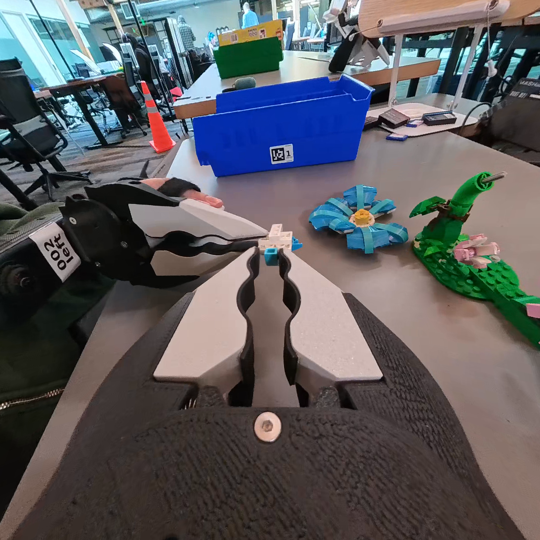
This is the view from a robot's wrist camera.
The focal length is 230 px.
- Which is the closer of the two, pixel <231, 367> or pixel <178, 62>?
- Pixel <231, 367>
- From where the camera is, is pixel <232, 365> the more distant one compared to pixel <537, 100>? True or false?
- False
- distance from camera to pixel <342, 109>, in cm?
- Approximately 34.8 centimetres
- What is the depth value of pixel <344, 393>, in cm?
- Approximately 6.1 centimetres
